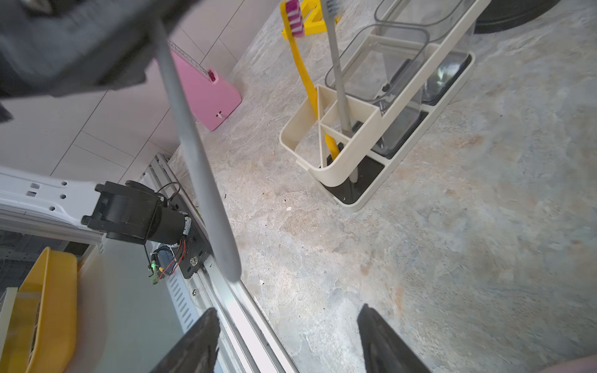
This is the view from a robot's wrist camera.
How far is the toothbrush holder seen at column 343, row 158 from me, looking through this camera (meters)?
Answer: 0.189 metres
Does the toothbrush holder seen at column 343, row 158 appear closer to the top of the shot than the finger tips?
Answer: yes
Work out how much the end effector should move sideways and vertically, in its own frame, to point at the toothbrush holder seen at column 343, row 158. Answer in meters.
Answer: 0.047 metres to the right; 0.033 metres up
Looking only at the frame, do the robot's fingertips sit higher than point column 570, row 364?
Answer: yes
